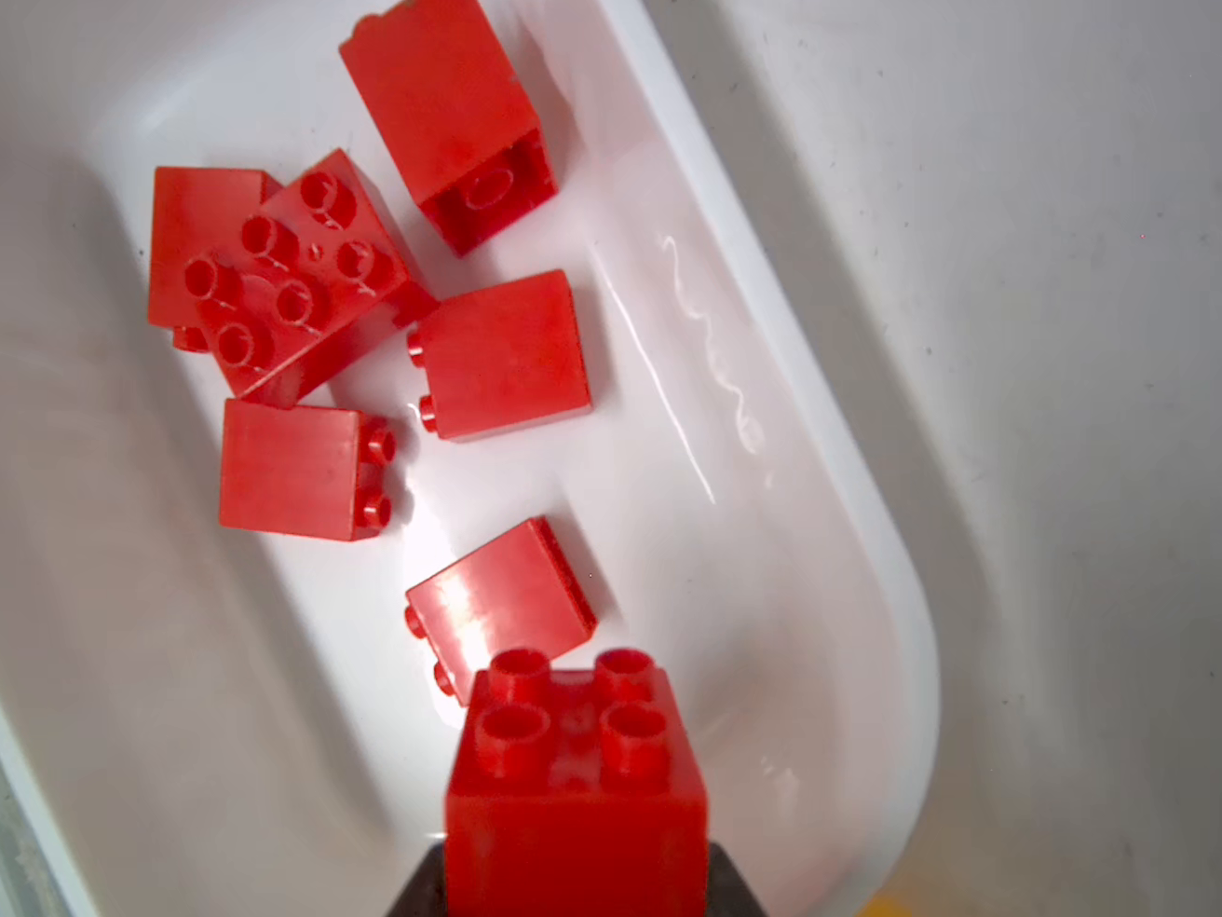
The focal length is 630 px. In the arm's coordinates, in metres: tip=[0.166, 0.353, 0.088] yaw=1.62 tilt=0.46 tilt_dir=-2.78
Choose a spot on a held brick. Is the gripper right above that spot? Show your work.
Held brick: at (569, 737)
Where the gripper would land: (559, 875)
Gap right in the picture ≈ 0.003 m
Gap up in the picture ≈ 0.022 m
Picture right, in the arm's axes = (cos(yaw), sin(yaw)) = (cos(1.62), sin(1.62)) = (-0.049, 0.999)
Picture up, in the arm's axes = (-sin(yaw), cos(yaw)) = (-0.999, -0.049)
Move = gap right * picture right + gap up * picture up = 0.003 * (-0.049, 0.999) + 0.022 * (-0.999, -0.049) = (-0.022, 0.002) m
Goal = tip + move = (0.166, 0.353) + (-0.022, 0.002) = (0.144, 0.355) m
Distance to move = sqrt((-0.022)^2 + 0.002^2) = 0.022 m
Lined up (within 0.02 m)? 0.022 >= 0.02, so no
